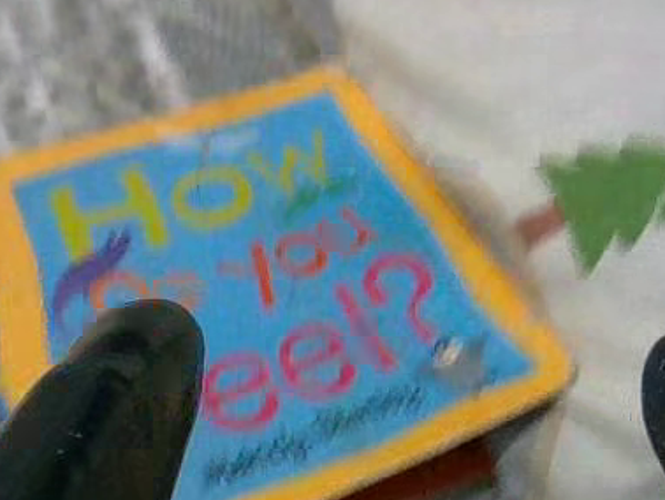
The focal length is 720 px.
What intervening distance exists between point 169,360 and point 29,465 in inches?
1.07

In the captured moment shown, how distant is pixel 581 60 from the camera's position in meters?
0.234

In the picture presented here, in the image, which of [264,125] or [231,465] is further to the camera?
[264,125]

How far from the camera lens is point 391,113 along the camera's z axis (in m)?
0.293

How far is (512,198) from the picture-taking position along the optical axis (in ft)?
0.760

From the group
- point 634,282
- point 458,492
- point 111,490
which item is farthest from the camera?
point 458,492

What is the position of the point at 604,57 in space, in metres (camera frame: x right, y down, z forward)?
(0.089, -0.063, 0.230)

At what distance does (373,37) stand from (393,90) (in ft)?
0.089

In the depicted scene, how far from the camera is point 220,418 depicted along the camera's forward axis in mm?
213

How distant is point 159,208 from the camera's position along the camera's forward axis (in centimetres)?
27.9

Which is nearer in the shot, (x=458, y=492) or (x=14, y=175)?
(x=458, y=492)

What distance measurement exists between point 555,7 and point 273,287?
0.138 m

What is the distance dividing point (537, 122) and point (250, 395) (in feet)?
0.423

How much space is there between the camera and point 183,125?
31.2 centimetres

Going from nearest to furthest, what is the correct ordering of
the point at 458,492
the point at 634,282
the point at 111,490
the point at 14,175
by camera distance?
1. the point at 111,490
2. the point at 634,282
3. the point at 458,492
4. the point at 14,175

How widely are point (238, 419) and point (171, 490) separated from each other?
0.121m

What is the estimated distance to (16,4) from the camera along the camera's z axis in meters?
0.402

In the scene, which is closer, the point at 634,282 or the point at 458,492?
the point at 634,282

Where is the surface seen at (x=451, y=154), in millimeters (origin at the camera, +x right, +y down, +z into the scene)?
(43, -35, 257)

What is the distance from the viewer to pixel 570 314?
0.210 metres

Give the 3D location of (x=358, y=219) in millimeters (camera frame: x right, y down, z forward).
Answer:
(10, -11, 266)

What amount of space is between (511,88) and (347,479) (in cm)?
14.2

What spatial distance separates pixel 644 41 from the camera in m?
0.227
